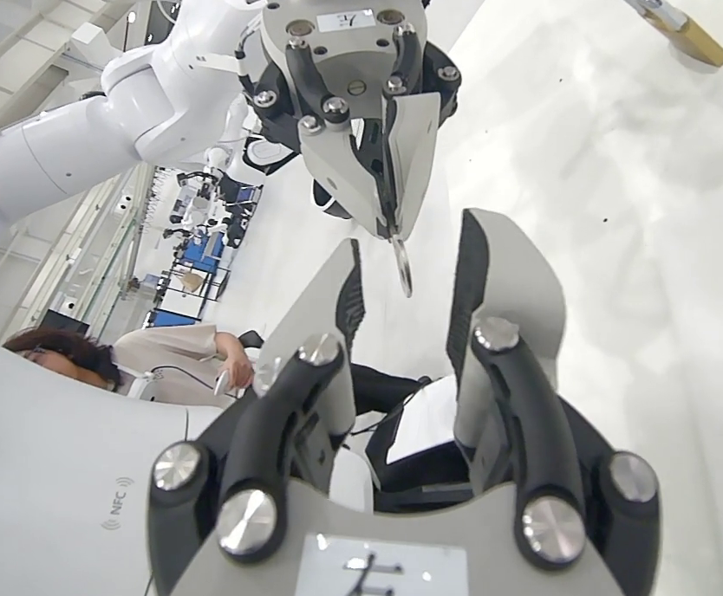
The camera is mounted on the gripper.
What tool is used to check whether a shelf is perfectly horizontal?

A spirit level

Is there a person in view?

Yes, at the lower left.

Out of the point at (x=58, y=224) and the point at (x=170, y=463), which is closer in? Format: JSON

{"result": "point at (x=170, y=463)"}

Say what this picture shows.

Two robot grippers face each other over a white surface, one holding a small shiny metal item, with a person and a room full of equipment off to the left.

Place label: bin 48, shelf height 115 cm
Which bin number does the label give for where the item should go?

Bin 48

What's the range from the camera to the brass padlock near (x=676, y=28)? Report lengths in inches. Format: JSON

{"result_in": 6.9}

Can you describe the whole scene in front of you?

My open gripper is in the foreground, facing another gripper that holds a small shiny metal ring-like item over a white surface. A white robot arm is at the upper left, and a dark-haired person in a light top is at the lower left. Behind them is a bright room with equipment and some blue items, and a gold-coloured object with a metal part sits at the top right.

